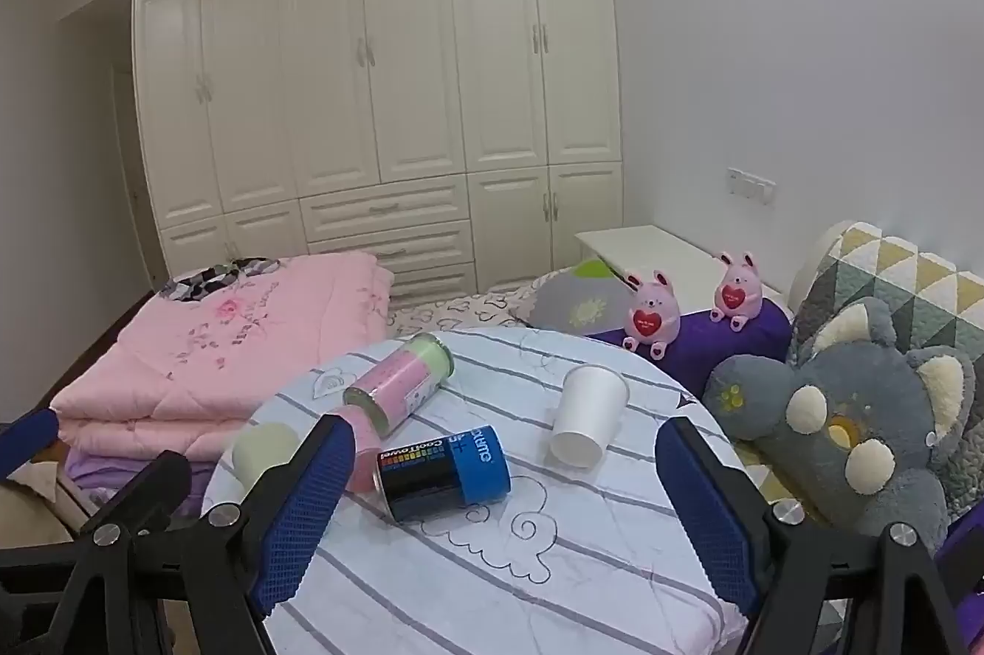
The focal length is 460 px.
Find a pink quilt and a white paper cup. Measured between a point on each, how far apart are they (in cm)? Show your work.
Pink quilt: pixel (184, 375), depth ≈ 87.2 cm
White paper cup: pixel (594, 395), depth ≈ 42.7 cm
Gap across the image ≈ 83.8 cm
Depth gap = 87.2 − 42.7 = 44.5 cm
Total distance = √(gap across the image² + depth gap²) = √(83.8² + 44.5²) = 94.9 cm
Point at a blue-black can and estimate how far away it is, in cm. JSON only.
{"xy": [455, 472], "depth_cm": 35.7}
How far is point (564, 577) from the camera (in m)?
0.303
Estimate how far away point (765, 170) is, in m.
1.226
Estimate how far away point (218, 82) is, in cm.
161.9
